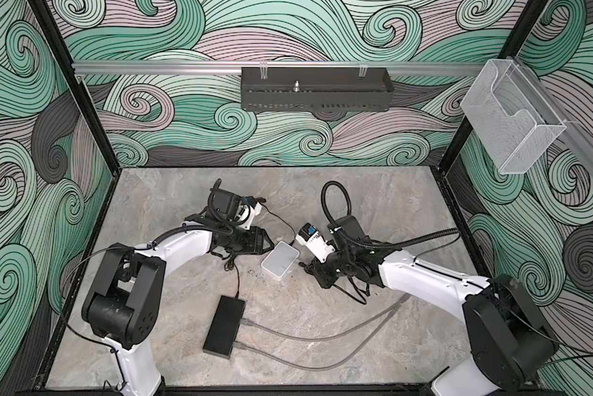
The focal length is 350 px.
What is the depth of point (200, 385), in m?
0.793
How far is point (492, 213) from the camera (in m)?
1.039
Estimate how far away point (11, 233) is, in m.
0.779
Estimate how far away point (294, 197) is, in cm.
116.8
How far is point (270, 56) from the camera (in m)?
0.980
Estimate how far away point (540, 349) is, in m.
0.453
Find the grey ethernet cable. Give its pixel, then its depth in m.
(247, 322), 0.871 m
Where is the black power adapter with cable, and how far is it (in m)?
(229, 265), 0.984 m
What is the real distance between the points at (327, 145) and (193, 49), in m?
0.551
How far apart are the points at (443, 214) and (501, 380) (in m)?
0.745
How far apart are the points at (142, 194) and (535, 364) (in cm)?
107.7
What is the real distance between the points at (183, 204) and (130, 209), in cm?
17.4
